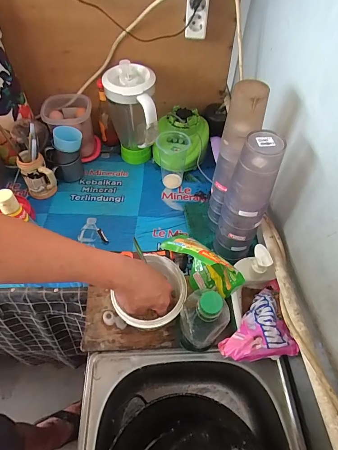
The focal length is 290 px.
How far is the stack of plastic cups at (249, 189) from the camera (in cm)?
56.8
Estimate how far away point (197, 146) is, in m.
0.812
